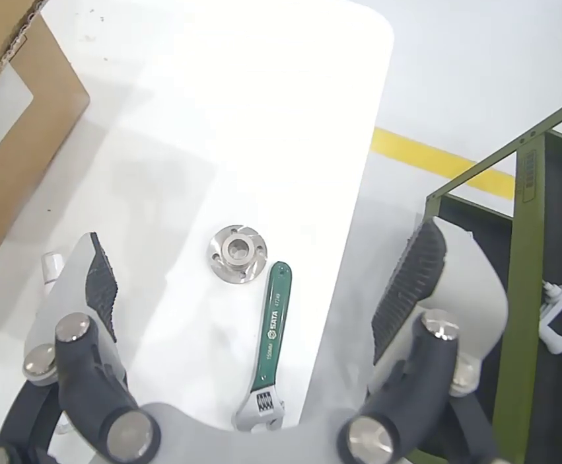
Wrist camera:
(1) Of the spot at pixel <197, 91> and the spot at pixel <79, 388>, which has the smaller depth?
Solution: the spot at pixel <79, 388>
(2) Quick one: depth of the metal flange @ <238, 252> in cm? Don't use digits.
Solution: thirty centimetres
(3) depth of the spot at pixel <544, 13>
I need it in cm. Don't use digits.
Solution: one hundred forty-seven centimetres
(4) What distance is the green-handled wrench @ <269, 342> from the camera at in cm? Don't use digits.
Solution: twenty-eight centimetres
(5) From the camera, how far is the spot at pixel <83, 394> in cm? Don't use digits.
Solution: seven centimetres
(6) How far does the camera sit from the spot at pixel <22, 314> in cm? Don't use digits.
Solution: twenty-six centimetres
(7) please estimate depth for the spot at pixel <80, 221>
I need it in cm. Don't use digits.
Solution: twenty-nine centimetres
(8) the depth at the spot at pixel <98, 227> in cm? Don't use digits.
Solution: twenty-nine centimetres
